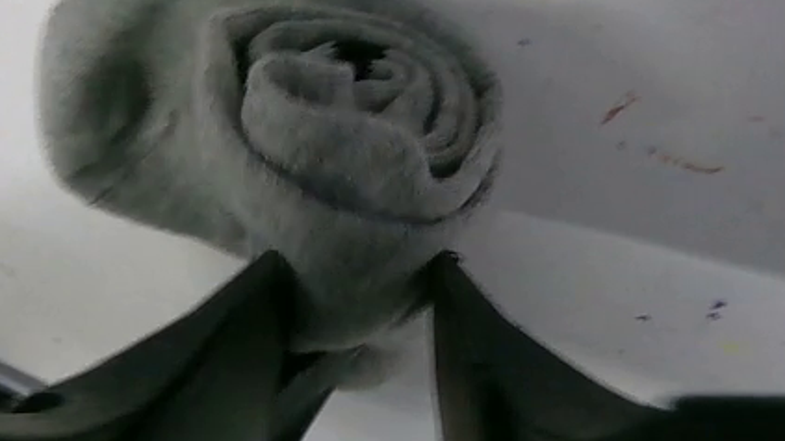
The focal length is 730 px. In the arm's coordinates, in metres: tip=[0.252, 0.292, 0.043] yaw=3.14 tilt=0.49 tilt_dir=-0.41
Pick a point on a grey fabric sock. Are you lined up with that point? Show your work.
Grey fabric sock: pixel (283, 106)
Going straight down, the gripper lands at: (356, 271)
Gap right in the image ≈ -0.008 m
Gap up in the image ≈ 0.042 m
Image right, in the arm's axes = (cos(yaw), sin(yaw)) = (cos(3.14), sin(3.14)) = (-1.000, 0.002)
Image up, in the arm's axes = (-sin(yaw), cos(yaw)) = (-0.002, -1.000)
Move = gap right · image right + gap up · image up = -0.008 · (-1.000, 0.002) + 0.042 · (-0.002, -1.000) = (0.008, -0.042) m
Target = tip + move = (0.252, 0.292) + (0.008, -0.042) = (0.260, 0.250) m
Distance to move = √(0.008² + (-0.042)²) = 0.043 m
Lined up (within 0.02 m)? 0.043 ≥ 0.02, so no
